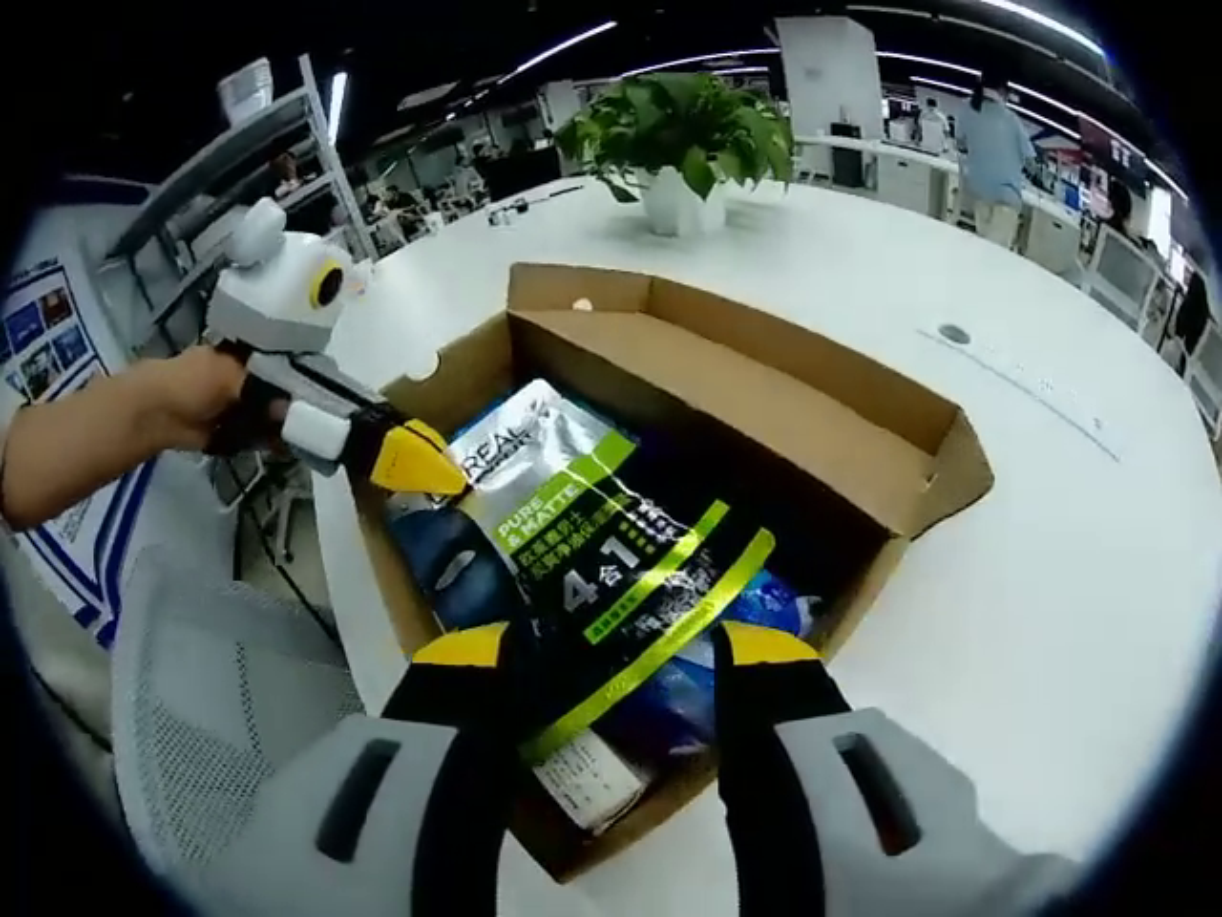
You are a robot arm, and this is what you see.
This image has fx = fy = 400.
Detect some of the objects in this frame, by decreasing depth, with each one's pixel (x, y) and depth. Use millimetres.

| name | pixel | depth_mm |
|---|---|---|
| green potted plant | [671, 140] | 427 |
| open cardboard box | [844, 457] | 162 |
| small white box | [587, 778] | 100 |

